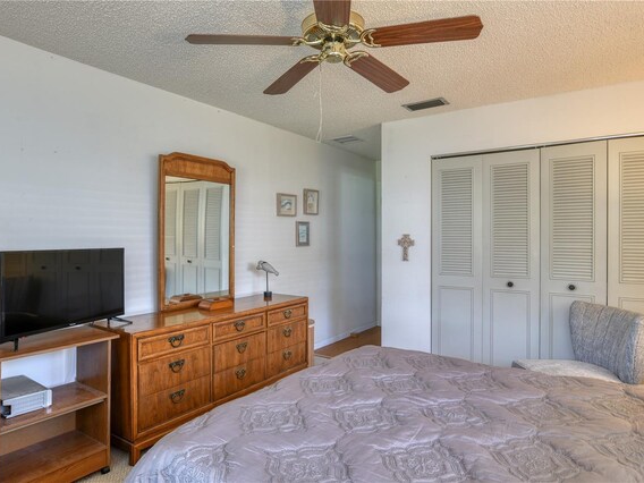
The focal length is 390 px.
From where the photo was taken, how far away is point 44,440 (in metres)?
2.36

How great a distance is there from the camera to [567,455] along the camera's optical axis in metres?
1.23

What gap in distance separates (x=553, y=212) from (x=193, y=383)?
305 centimetres

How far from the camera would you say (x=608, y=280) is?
2.92 m

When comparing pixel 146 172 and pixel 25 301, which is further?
pixel 146 172

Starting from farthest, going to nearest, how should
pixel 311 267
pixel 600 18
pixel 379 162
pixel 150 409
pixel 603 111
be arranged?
pixel 379 162 → pixel 311 267 → pixel 603 111 → pixel 150 409 → pixel 600 18

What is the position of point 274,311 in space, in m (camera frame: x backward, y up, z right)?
(-3.32, -0.59, -0.39)

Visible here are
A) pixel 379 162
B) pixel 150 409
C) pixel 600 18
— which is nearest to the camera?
pixel 600 18

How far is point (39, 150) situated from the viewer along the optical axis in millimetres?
2443

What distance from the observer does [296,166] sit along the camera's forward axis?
4.45 m

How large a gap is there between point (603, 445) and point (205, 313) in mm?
2466

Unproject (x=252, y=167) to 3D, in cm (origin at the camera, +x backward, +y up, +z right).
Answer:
(-390, 74, -69)

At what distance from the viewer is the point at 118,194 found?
2.84m

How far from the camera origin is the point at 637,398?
1.63 metres

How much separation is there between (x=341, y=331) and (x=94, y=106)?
371 cm

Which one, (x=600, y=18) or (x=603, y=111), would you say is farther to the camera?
(x=603, y=111)

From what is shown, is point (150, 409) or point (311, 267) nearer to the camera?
point (150, 409)

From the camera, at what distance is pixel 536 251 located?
10.5 ft

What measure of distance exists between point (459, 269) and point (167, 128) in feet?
9.11

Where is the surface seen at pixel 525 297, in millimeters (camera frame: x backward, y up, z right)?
(-3255, -475, 1724)

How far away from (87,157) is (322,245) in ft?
9.01

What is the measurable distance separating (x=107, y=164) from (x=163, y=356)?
138cm

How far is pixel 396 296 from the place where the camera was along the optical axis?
390 centimetres
